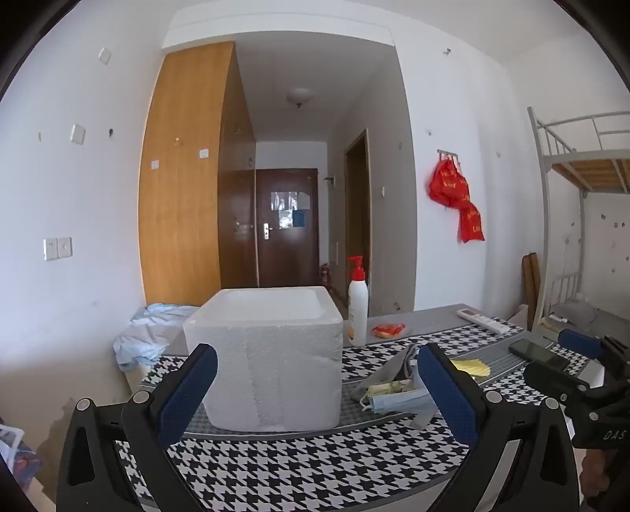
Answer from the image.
Q1. Quick one: the spot at pixel (365, 106) nearer the lens than the spot at pixel (306, 154)?
A1. Yes.

Q2. Quick one: the spot at pixel (186, 435) nearer the lens than the spot at pixel (504, 279)?
A2. Yes.

Q3. From the camera, how far is the spot at pixel (369, 188) (meters)?
A3. 2.22 meters.

Q4. Please compute the straight-line distance between the spot at pixel (369, 90) and the spot at pixel (369, 188). (Unit: meters)
A4. 1.05 meters.

Q5. Please estimate how far the spot at pixel (504, 279) lies from the spot at pixel (186, 435). (Unit: meters)
A5. 2.37 meters.

Q6. Tell me the distance between the camera and the spot at pixel (372, 201). (Unit: meters)
A6. 2.17 meters.

Q7. distance from camera to the spot at pixel (369, 90) (meters)?
A7. 1.86 meters.

